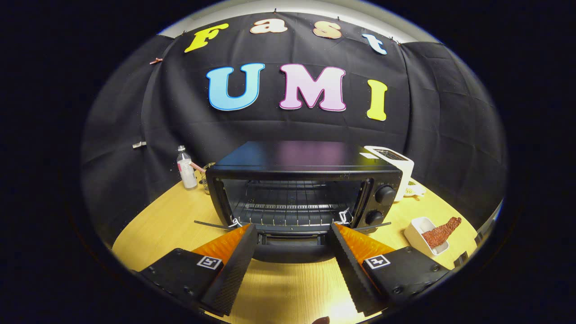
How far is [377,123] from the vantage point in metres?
0.76

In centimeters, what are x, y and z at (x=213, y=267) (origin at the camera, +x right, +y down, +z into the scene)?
(-4.5, 6.6, 5.6)

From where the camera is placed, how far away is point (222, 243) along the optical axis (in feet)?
0.31

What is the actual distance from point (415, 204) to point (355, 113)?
2.061 feet

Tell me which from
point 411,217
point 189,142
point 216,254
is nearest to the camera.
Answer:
point 216,254

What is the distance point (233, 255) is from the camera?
0.261 feet

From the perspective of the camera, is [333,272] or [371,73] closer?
[333,272]

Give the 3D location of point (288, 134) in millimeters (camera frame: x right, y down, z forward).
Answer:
(-24, -199, 753)

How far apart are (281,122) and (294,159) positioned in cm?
53.8

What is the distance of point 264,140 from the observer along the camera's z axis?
2.465ft

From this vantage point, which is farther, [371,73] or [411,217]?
[371,73]

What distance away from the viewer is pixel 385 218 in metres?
0.32

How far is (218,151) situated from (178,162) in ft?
1.09

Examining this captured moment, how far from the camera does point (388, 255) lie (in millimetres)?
63

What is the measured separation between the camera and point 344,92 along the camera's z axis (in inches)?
26.77

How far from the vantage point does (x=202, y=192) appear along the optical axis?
46.5cm

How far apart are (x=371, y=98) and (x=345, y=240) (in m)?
0.91
